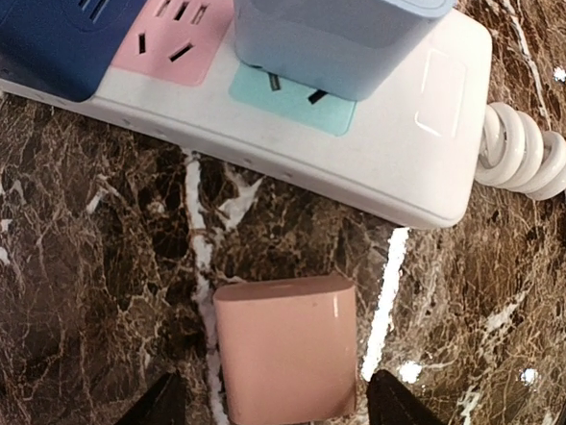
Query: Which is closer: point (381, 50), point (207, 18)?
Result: Point (381, 50)
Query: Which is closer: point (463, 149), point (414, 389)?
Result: Point (463, 149)
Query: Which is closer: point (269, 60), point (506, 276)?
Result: Point (269, 60)
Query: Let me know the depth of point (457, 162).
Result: Around 8.9 cm
